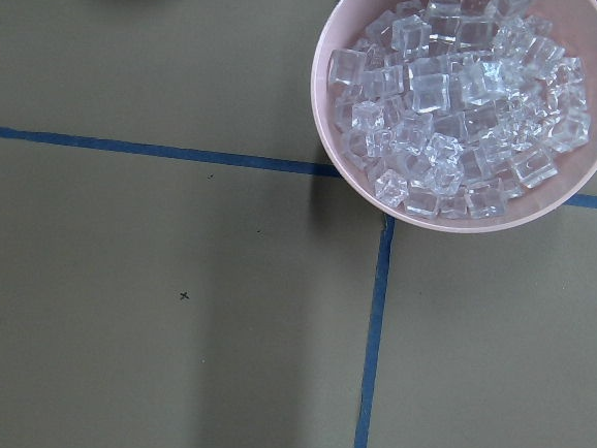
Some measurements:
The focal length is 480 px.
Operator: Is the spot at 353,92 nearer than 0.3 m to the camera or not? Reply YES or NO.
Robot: NO.
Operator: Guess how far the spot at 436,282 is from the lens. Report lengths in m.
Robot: The spot at 436,282 sits about 0.404 m away.
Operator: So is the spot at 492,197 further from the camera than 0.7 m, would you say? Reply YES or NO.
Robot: NO.
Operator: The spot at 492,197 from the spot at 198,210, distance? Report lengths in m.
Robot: It comes to 0.244 m.
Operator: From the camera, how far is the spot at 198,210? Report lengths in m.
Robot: 0.428 m from the camera.
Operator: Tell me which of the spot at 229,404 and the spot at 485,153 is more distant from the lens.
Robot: It would be the spot at 229,404.
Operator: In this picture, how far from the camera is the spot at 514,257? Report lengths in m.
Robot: Estimated at 0.400 m.
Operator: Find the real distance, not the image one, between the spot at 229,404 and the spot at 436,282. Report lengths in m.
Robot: The distance is about 0.205 m.
